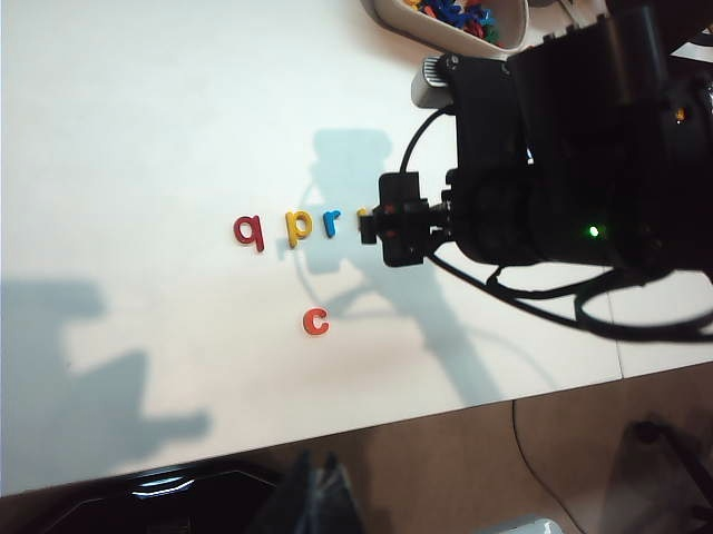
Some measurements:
Question: The point at [334, 361] is how far from the camera?
Answer: ~17.9 inches

Question: I need to know which of the point at [205, 57] and the point at [79, 399] is farther from the camera.
Answer: The point at [205, 57]

Question: Give me the range from the camera to the point at [420, 368].
Answer: ~19.3 inches

Question: Along the optical axis, what's the offset from the point at [276, 434] to the point at [432, 493]?
Answer: ~34.5 inches

Question: what depth is the point at [165, 239] at
Answer: ~16.2 inches

Question: How far do you reckon the point at [205, 57] is from the point at [165, 239]?
Answer: ~6.8 inches

Question: How far off is the point at [79, 399] from the point at [276, 434]?
Answer: ~5.9 inches

